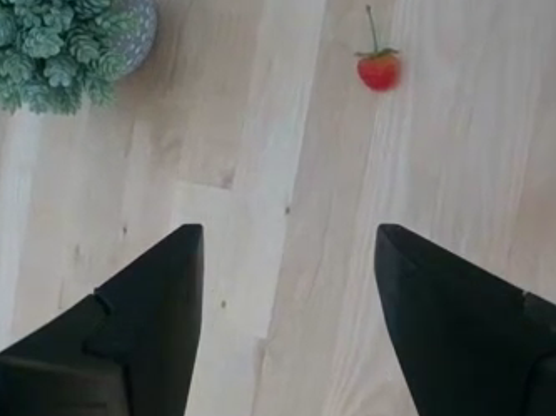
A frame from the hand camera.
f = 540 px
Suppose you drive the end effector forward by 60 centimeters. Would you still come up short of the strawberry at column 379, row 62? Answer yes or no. no
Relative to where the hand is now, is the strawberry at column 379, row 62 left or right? right
